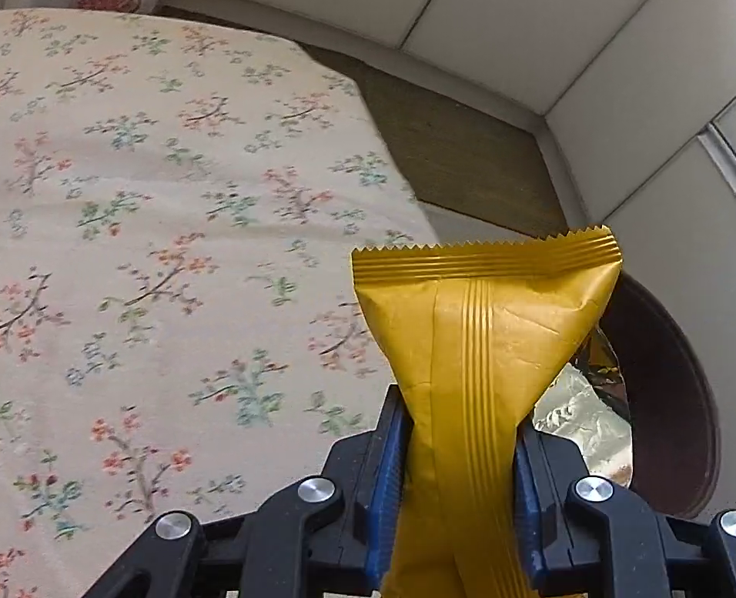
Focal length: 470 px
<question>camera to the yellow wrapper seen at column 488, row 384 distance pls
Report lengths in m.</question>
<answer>0.099 m</answer>
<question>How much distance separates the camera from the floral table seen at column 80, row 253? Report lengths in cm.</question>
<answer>24.9 cm</answer>
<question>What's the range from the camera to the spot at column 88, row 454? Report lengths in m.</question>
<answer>0.198 m</answer>
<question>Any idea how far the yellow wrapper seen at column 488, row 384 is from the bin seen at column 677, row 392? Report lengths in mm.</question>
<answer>430 mm</answer>
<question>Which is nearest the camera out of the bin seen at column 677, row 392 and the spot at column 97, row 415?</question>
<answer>the spot at column 97, row 415</answer>
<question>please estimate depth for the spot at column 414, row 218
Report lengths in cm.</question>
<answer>38.6 cm</answer>
